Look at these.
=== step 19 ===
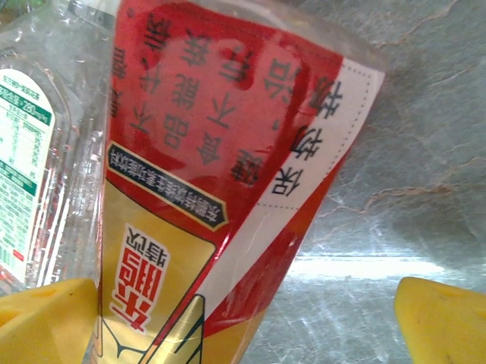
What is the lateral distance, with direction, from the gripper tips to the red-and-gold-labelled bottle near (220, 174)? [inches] Left by 0.2in
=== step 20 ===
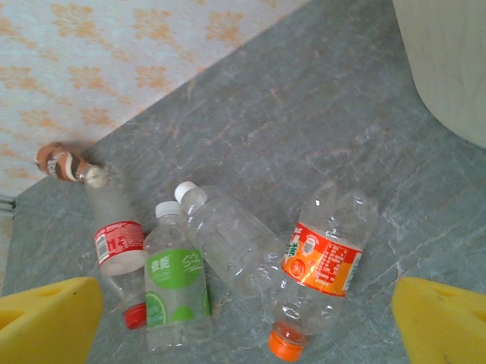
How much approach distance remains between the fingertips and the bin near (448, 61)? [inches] 4.4in
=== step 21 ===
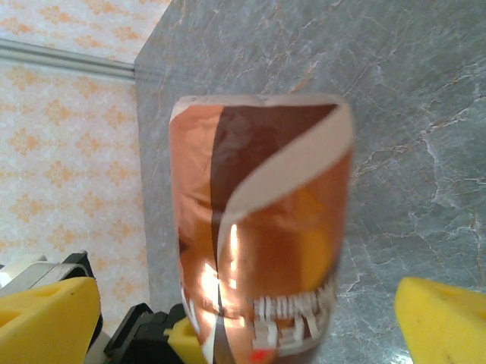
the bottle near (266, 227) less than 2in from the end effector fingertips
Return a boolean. True
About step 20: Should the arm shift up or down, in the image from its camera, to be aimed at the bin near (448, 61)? Up
